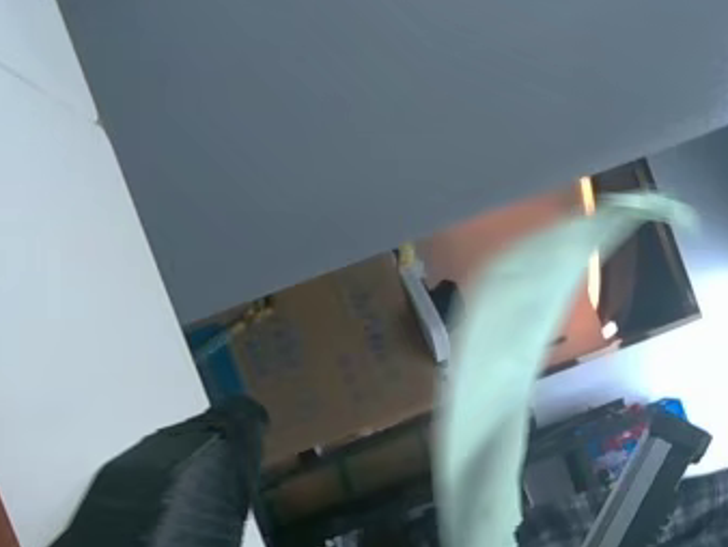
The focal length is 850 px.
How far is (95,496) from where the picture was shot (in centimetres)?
7.9

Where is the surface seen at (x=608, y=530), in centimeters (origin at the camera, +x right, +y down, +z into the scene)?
(4.8, 5.0, 15.8)

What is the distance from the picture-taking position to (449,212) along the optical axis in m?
0.870

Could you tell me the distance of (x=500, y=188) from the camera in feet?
2.849

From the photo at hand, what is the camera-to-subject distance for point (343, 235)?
34.22 inches

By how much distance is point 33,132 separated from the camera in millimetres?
483

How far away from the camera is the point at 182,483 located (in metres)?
0.080

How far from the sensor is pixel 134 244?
60.6 cm

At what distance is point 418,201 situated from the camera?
0.864 meters

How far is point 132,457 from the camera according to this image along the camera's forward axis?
86 millimetres
